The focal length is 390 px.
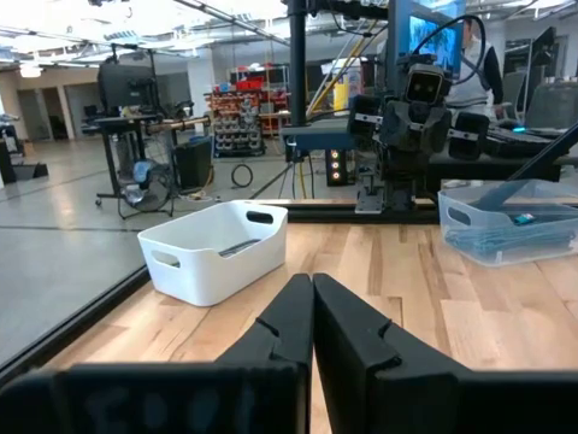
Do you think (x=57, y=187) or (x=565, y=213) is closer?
(x=565, y=213)

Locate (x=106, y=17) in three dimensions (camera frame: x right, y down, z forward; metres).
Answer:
(-1.826, -1.991, 3.822)

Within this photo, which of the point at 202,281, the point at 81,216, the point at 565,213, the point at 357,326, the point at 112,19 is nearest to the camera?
the point at 357,326

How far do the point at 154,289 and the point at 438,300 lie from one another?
11.69 inches

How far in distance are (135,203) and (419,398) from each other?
320.8 cm

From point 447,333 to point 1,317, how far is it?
6.876 feet

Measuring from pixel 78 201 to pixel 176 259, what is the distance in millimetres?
3199

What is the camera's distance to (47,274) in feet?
6.86

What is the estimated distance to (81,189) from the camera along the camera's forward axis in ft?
11.37

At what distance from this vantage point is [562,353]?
290 mm

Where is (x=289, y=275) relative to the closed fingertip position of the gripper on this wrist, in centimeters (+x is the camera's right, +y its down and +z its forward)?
(-0.7, 4.4, 31.7)

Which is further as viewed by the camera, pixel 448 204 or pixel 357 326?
pixel 448 204

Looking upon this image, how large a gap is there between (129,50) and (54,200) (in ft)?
5.62

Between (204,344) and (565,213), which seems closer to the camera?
(204,344)

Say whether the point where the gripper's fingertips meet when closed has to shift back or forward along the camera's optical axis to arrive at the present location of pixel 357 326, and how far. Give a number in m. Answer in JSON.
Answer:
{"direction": "back", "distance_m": 0.037}

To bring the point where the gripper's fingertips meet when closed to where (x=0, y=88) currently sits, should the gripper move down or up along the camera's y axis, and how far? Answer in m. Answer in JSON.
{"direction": "up", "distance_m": 1.413}

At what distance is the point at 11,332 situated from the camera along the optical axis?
1.64m

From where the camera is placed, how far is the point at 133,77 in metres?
3.04

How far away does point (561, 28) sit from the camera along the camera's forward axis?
121.33 inches

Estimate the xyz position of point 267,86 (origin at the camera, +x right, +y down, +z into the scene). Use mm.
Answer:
(-218, -1315, 3932)

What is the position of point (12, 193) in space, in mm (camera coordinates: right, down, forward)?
(-2599, -221, 3549)

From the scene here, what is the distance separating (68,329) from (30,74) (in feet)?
15.66

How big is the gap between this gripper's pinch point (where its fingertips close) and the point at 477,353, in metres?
0.25

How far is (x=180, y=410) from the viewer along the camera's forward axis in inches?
1.39

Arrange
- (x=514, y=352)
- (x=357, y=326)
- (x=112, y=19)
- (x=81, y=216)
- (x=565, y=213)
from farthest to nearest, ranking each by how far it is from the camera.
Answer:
1. (x=112, y=19)
2. (x=81, y=216)
3. (x=565, y=213)
4. (x=514, y=352)
5. (x=357, y=326)

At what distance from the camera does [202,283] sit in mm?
381

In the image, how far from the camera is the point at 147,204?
2.97 metres
